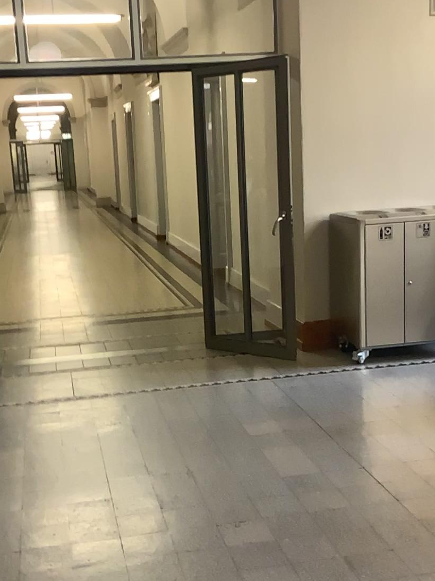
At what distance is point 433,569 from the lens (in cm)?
303

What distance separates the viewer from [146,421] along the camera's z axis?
4747 mm

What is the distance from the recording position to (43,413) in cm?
493

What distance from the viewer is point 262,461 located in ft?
13.6

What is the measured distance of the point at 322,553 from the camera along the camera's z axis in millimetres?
3189

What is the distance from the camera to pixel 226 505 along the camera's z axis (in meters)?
3.66

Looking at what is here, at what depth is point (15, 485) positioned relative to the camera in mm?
3939

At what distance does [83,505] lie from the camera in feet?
12.2

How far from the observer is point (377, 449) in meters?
4.20
